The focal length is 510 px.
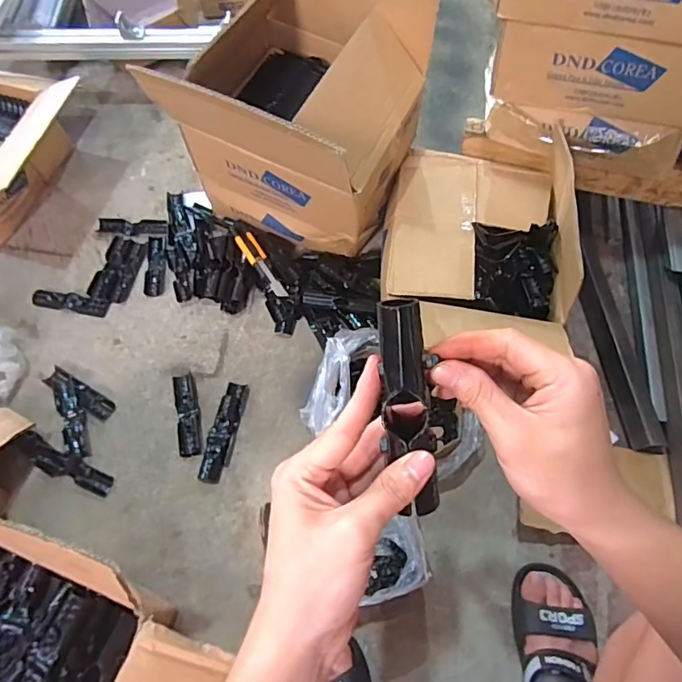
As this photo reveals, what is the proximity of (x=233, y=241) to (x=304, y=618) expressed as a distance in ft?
2.543

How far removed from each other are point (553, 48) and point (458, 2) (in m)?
0.801

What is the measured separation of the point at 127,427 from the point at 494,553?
1.963ft

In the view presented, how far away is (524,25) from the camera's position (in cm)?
63.8

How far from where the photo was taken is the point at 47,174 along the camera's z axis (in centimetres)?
103.7

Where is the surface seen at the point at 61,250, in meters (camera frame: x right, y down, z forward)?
(-0.522, -0.177, 1.001)

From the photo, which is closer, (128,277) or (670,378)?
(670,378)

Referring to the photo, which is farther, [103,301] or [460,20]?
[460,20]

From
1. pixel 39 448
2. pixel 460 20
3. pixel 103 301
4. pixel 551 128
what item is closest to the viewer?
pixel 551 128

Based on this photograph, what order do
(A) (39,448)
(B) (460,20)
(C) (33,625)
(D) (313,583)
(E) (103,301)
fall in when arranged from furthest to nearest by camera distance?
1. (B) (460,20)
2. (E) (103,301)
3. (A) (39,448)
4. (C) (33,625)
5. (D) (313,583)

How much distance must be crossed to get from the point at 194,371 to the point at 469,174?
59.3 cm

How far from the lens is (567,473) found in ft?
0.891

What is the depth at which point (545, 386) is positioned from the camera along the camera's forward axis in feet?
0.915

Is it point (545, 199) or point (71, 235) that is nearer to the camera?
point (545, 199)

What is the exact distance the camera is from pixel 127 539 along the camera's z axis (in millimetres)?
787

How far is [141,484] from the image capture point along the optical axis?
819 millimetres

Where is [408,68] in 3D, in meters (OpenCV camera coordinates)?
(0.108, -0.433, 0.761)

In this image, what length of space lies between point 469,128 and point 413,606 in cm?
79.1

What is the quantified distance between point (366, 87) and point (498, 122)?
26.0cm

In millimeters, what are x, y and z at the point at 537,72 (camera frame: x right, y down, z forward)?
(291, -397, 693)

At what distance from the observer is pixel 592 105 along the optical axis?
2.317ft

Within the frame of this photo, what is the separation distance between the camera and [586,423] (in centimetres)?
27.0

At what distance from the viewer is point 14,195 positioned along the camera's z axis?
38.47 inches
